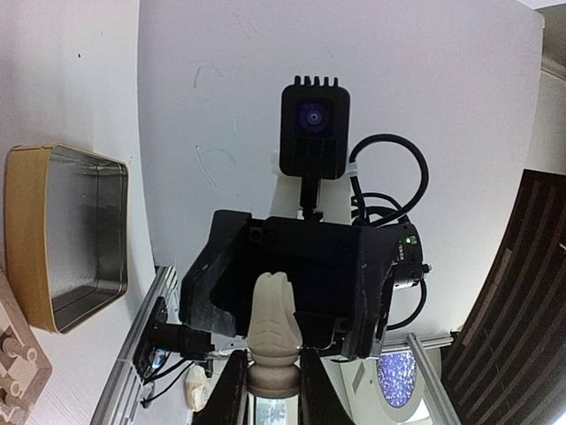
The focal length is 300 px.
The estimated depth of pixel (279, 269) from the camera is 16.5 cm.
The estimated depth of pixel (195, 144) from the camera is 59.4 cm.
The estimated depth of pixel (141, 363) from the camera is 49.0 cm.
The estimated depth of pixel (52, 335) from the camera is 26.4 cm.
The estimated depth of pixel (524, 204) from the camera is 162.0 cm.
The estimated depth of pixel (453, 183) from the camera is 65.6 cm.
